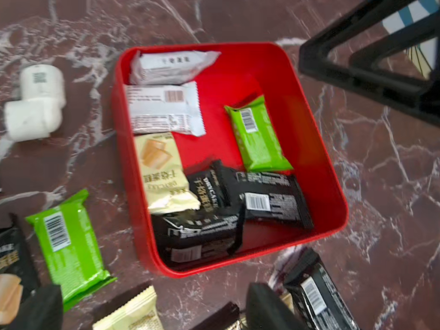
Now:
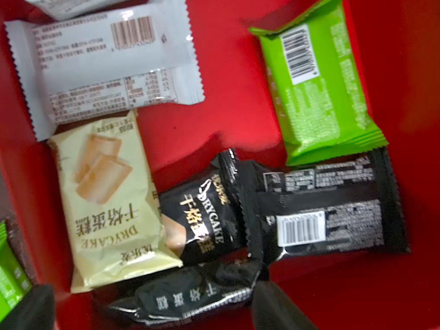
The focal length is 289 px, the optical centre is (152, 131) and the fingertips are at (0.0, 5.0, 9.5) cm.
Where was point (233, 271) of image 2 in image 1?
[227, 210]
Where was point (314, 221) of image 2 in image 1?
[264, 199]
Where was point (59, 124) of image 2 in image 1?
[133, 132]
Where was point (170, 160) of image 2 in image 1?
[188, 160]
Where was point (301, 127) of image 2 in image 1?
[252, 152]
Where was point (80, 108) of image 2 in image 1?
[146, 124]
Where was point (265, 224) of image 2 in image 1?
[239, 197]
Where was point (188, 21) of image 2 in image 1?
[197, 98]
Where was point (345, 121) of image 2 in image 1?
[272, 153]
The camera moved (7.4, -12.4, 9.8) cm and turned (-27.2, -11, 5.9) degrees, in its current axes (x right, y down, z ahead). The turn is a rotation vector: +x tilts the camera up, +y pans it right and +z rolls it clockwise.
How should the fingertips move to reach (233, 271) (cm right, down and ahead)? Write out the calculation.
Match in image 1: (227, 210)
Lens distortion: small
Without the rotation = (227, 210) rotated by (27.2, 11, -5.9) degrees = (291, 59)
Disparity in y = 59 - 271 = -212 px
Pixels from centre = 59 - 131 = -72 px
Depth = (focal length * move down - pixels from centre * move ahead) / disparity = (289 * (-12.4) - (-72) * 9.8) / (-212) = (-3583.6 - (-705.6)) / (-212) = -2878 / (-212) = 13.6 cm
Right of the camera: about 3.8 cm
Down from the camera: about 6.1 cm
From the fingertips = (right, down, depth) - fingertips = (3.8, 6.1, 13.6) - (0.0, 5.0, 9.5) = (3.8, 1.1, 4.1) cm
Is that point where the fingertips would close? no
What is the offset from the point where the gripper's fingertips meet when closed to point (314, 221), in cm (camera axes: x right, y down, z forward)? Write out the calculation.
Match in image 1: (264, 199)
Lens distortion: small
Without the rotation = (264, 199) rotated by (27.2, 11, -5.9) degrees = (336, 42)
Disparity in y = 42 - 221 = -179 px
Pixels from centre = 42 - 131 = -89 px
Depth = (focal length * move down - pixels from centre * move ahead) / disparity = (289 * (-12.4) - (-89) * 9.8) / (-179) = (-3583.6 - (-872.2)) / (-179) = -2711.4 / (-179) = 15.1 cm
Right of the camera: about 8.5 cm
Down from the camera: about 4.4 cm
From the fingertips = (right, down, depth) - fingertips = (8.5, 4.4, 15.1) - (0.0, 5.0, 9.5) = (8.5, -0.6, 5.6) cm
Is that point where the fingertips would close? no
